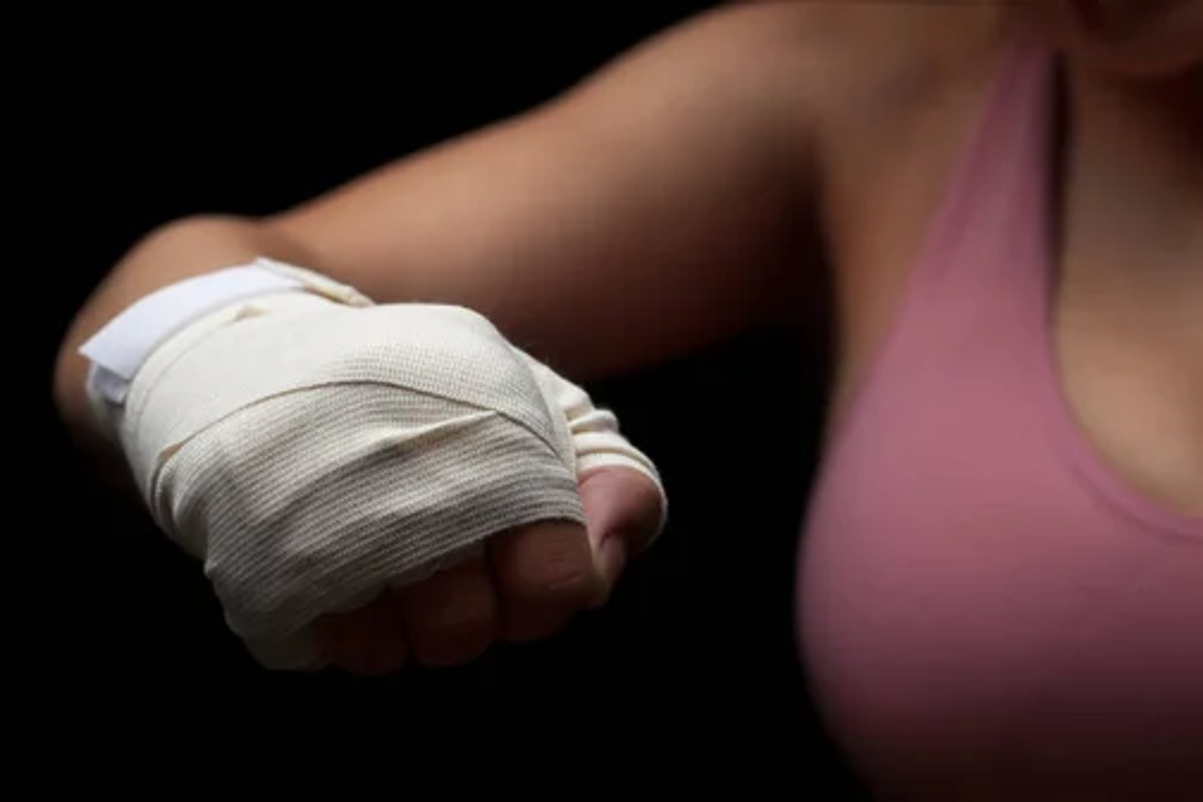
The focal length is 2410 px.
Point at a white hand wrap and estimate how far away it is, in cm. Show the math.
Pixel: (335, 442)
Opposite edges: (101, 418), (655, 476)
Apparent size = √((655 − 101)² + (476 − 418)²) = 557 px
True size ≈ 12.5 cm
Depth = focal length × true size ÷ apparent size = 2410 × 12.5 ÷ 557 = 54.1 cm
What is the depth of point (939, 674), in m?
0.693
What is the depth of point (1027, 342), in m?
0.700
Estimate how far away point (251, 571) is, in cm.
54.0
